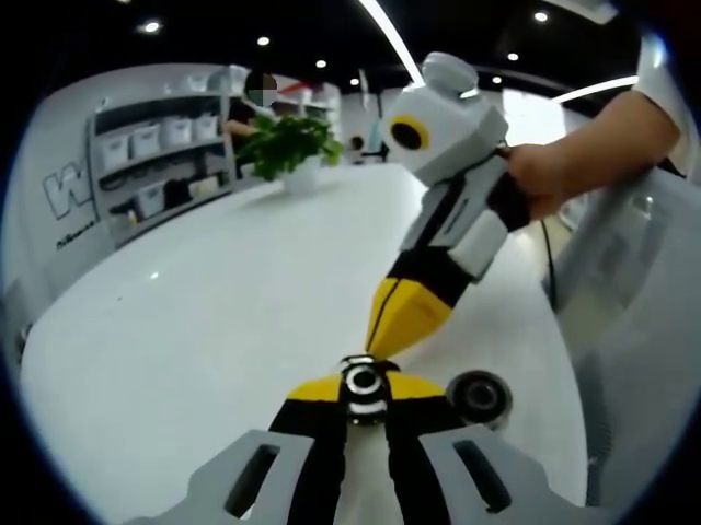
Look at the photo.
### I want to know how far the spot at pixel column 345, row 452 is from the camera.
around 98 mm

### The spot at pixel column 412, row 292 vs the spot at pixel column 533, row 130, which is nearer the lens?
the spot at pixel column 412, row 292

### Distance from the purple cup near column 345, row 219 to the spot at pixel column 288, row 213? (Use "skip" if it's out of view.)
skip

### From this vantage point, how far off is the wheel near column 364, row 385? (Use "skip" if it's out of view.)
around 123 mm

